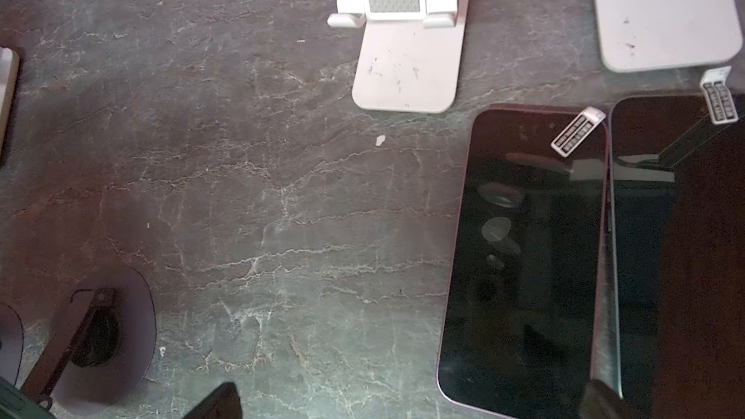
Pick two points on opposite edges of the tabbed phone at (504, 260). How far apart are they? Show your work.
Real size: about 6.9 cm
Opposite edges: (454, 253), (597, 273)
Size in pixels = sqrt((597 - 454)^2 + (273 - 253)^2) = 144 px
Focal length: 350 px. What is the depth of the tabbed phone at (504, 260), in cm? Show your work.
Distance from the camera = focal length * real size / size in pixels = 350 * 6.9 / 144 = 16.8 cm
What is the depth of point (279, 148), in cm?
23.3
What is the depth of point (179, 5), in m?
0.286
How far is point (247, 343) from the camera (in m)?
0.204
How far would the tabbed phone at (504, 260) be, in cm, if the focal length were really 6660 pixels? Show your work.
Distance from the camera = focal length * real size / size in pixels = 6660 * 6.9 / 144 = 319.1 cm
